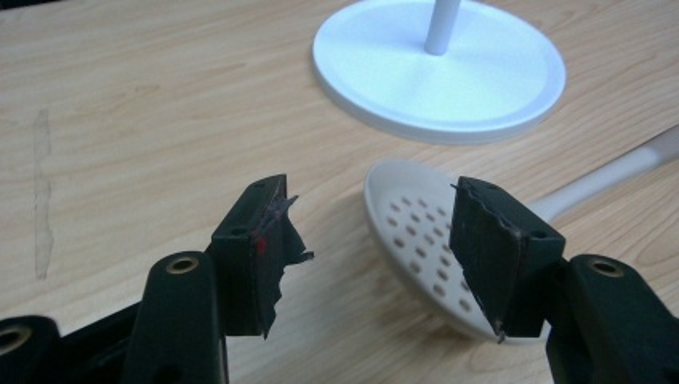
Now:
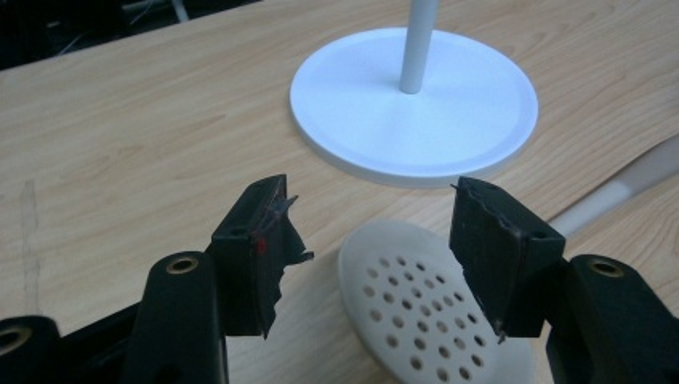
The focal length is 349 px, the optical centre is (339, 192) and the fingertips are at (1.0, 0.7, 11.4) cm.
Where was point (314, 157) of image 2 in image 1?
[335, 108]
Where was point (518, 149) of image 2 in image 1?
[543, 113]
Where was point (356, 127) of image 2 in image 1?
[379, 82]
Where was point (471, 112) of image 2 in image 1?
[497, 76]
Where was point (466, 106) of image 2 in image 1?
[492, 70]
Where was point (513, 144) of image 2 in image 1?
[538, 108]
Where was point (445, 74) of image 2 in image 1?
[472, 40]
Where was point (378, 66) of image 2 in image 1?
[404, 28]
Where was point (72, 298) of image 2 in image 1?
[83, 221]
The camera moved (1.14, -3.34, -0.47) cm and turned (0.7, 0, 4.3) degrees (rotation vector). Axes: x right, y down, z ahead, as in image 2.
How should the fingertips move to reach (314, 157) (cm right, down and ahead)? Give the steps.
In image 1: (335, 108)
Lens distortion: small
With the camera's turn undone = (335, 108) rotated by (-0.7, 0, -4.3) degrees = (329, 113)
Shift in y = 113 − 157 = -44 px
Pixels from centre = 113 − 192 = -79 px
Depth = (focal length × move down − pixels from centre × move ahead) ÷ shift = (349 × (-3.34) − (-79) × (-0.47)) ÷ (-44) = (-1165.66 − 37.13) ÷ (-44) = -1202.79 ÷ (-44) = 27.3 cm
Right of the camera = (x − centre x) × depth ÷ focal length = (314 − 339) × 27.3 ÷ 349 = -2.0 cm
Down from the camera = (y − centre y) × depth ÷ focal length = (157 − 192) × 27.3 ÷ 349 = -2.7 cm
Offset = (right, down, depth) − fingertips = (-2.0, -2.7, 27.3) − (1.0, 0.7, 11.4) = (-3.0, -3.4, 15.9) cm
Would the fingertips close on that exact spot? no
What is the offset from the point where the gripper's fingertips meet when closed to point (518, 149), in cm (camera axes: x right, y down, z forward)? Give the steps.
In image 1: (543, 113)
Lens distortion: small
With the camera's turn undone = (543, 113) rotated by (-0.7, 0, -4.3) degrees = (536, 102)
Shift in y = 102 − 149 = -47 px
Pixels from centre = 102 − 192 = -90 px
Depth = (focal length × move down − pixels from centre × move ahead) ÷ shift = (349 × (-3.34) − (-90) × (-0.47)) ÷ (-47) = (-1165.66 − 42.3) ÷ (-47) = -1207.96 ÷ (-47) = 25.7 cm
Right of the camera = (x − centre x) × depth ÷ focal length = (518 − 339) × 25.7 ÷ 349 = 13.2 cm
Down from the camera = (y − centre y) × depth ÷ focal length = (149 − 192) × 25.7 ÷ 349 = -3.2 cm
Offset = (right, down, depth) − fingertips = (13.2, -3.2, 25.7) − (1.0, 0.7, 11.4) = (12.2, -3.9, 14.3) cm
Would the fingertips close on that exact spot? no
